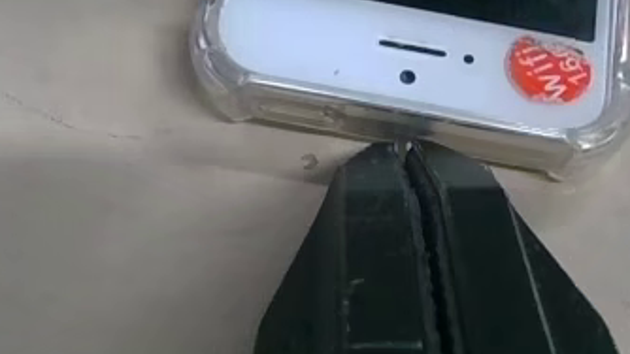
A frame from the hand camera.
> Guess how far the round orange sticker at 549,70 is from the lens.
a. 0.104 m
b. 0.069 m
a.
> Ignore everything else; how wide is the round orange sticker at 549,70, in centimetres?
1.2 cm.
